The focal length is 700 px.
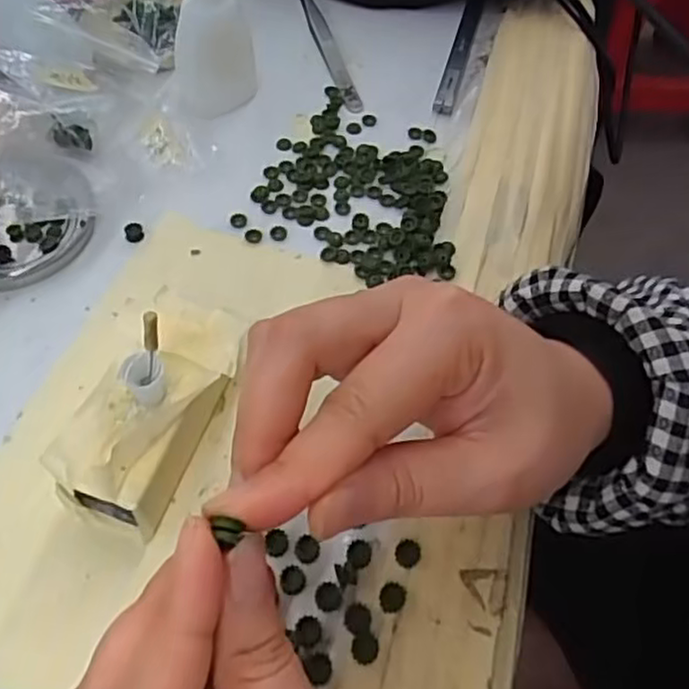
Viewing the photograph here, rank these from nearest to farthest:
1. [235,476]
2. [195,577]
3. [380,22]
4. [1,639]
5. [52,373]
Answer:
[195,577] < [235,476] < [1,639] < [52,373] < [380,22]

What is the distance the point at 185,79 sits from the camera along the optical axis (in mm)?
363

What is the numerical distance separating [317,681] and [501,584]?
2.75 inches

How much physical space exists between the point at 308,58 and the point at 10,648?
0.330 meters

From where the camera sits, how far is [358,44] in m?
0.414

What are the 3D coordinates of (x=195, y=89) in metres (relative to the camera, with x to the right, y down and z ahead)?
(-0.082, -0.140, 0.367)

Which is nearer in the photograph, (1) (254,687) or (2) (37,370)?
(1) (254,687)

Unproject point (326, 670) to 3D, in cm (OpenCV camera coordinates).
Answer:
(-0.6, 10.3, 24.4)

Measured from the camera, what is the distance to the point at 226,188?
0.351 metres

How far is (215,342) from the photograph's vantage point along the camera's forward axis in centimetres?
26.5

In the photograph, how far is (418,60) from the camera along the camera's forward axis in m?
0.412

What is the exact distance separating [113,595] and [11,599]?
0.033 metres

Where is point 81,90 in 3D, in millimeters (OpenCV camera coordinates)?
(-137, -133, 348)

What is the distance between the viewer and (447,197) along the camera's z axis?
35.2 cm

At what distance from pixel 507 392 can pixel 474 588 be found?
89mm

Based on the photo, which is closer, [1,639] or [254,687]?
[254,687]

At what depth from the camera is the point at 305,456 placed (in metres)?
0.180

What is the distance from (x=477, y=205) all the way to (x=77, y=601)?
241 mm

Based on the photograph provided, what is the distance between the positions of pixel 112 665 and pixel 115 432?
9.0 cm

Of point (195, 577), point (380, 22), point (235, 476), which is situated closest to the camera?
point (195, 577)

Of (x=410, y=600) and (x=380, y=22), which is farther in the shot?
(x=380, y=22)

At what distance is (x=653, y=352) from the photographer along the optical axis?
0.800 ft

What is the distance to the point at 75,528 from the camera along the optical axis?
26.2 cm
